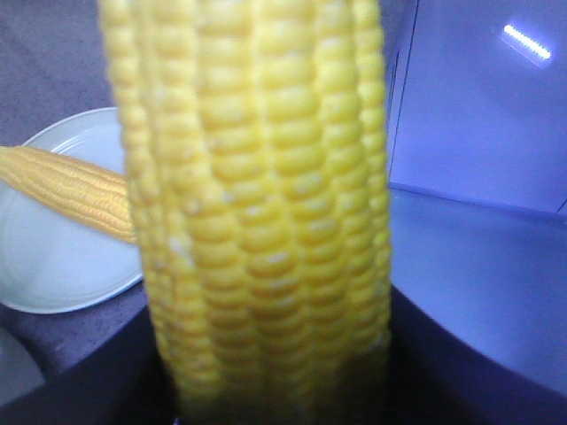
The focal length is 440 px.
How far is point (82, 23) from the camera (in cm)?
52.4
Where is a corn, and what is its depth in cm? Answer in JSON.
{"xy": [249, 99], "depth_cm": 6.4}
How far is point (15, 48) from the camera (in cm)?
52.0
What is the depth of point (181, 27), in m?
0.06
